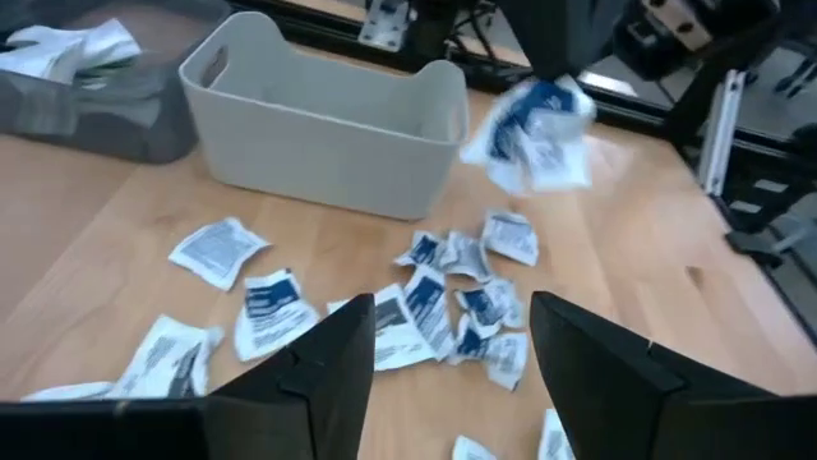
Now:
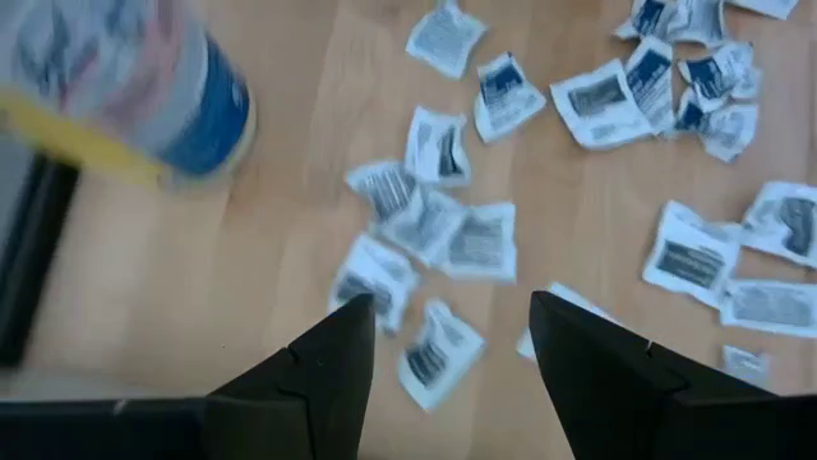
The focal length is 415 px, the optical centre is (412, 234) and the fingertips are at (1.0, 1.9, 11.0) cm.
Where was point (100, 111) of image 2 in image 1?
out of view
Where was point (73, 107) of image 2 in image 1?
out of view
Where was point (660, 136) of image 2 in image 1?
[444, 361]
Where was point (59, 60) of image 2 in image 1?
out of view
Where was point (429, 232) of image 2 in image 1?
out of view
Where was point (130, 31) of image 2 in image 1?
out of view
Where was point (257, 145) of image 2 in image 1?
out of view
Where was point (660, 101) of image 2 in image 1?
[440, 325]
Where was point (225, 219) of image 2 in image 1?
out of view
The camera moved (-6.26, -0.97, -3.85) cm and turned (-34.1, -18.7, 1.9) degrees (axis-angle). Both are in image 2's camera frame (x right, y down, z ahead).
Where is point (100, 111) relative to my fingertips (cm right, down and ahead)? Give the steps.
Match in image 1: out of view, so can't triangulate
Estimated depth: about 18.0 cm
Right of the camera: about -13.7 cm
Down from the camera: about -5.4 cm
From the fingertips = (right, down, depth) - fingertips = (-13.7, -5.4, 18.0) - (1.0, 1.9, 11.0) = (-14.7, -7.3, 7.0) cm
Between the fingers? no
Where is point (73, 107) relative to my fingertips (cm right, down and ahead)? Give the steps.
Match in image 1: out of view, so can't triangulate
Estimated depth: about 17.2 cm
Right of the camera: about -14.3 cm
Down from the camera: about -5.3 cm
From the fingertips = (right, down, depth) - fingertips = (-14.3, -5.3, 17.2) - (1.0, 1.9, 11.0) = (-15.3, -7.2, 6.2) cm
Between the fingers? no
